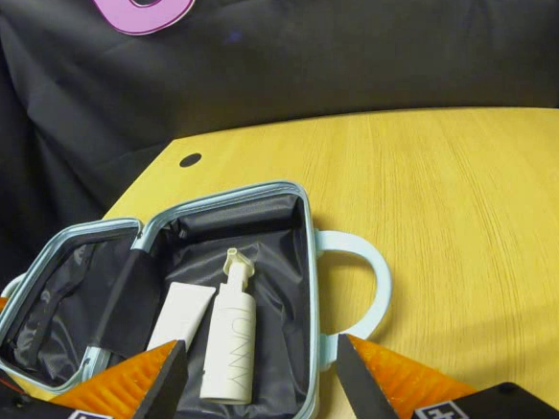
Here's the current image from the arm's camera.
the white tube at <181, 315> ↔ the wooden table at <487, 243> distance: 0.40 m
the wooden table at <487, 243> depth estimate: 0.32 m
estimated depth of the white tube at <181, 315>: 0.35 m
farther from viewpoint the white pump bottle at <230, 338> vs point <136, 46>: point <136, 46>
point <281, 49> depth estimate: 0.59 m
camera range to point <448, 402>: 0.07 m
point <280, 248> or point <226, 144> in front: point <280, 248>
